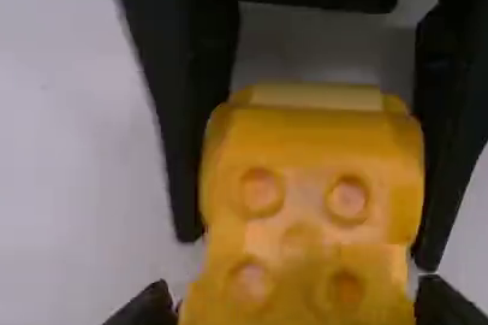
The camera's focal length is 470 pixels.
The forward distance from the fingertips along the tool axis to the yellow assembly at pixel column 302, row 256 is 0.8 cm.
